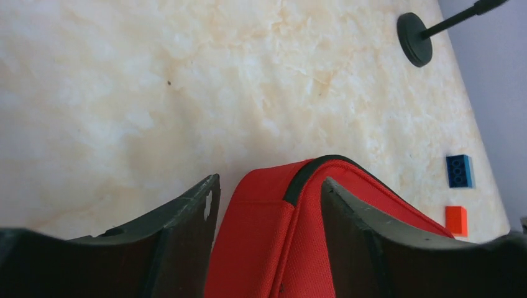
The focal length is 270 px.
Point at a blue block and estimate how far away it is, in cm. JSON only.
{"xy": [458, 162], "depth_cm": 51.9}
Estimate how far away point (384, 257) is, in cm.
6.6
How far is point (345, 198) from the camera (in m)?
0.108
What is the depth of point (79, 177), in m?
0.184
